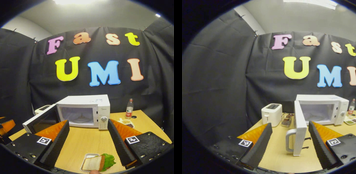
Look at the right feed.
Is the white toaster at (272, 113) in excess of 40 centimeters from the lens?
yes

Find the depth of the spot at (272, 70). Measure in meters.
approximately 0.946 meters

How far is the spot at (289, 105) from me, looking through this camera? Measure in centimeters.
approximately 86.6 centimeters

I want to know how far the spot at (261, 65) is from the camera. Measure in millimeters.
approximately 989 millimeters

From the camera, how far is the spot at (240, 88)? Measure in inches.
approximately 35.4 inches

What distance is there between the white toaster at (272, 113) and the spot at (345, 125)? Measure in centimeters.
approximately 67.8 centimeters

